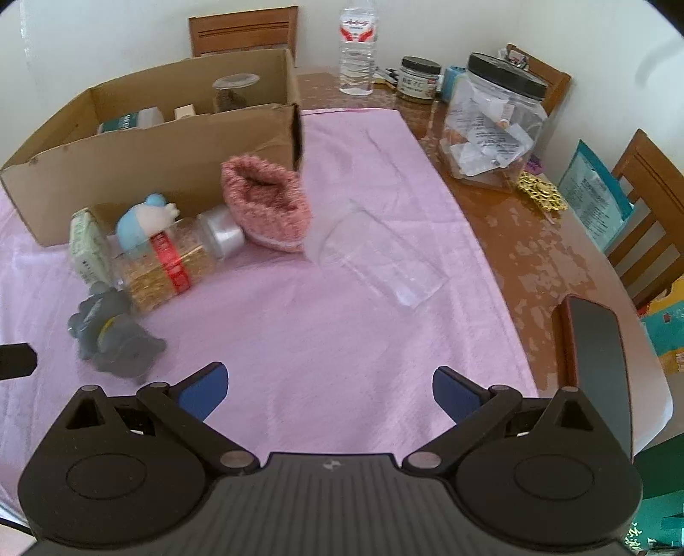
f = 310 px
Please report the distance between the lens and the pink knitted pouch at pixel (267, 205). I need it in cm. Round it.
18 cm or so.
Please report the distance between the lens and the spot at (356, 300). I need it in cm. Round it.
22 cm or so.
Please report the distance between the lens and the black lid at pixel (507, 75). I need it in cm. Round it.
21 cm or so.
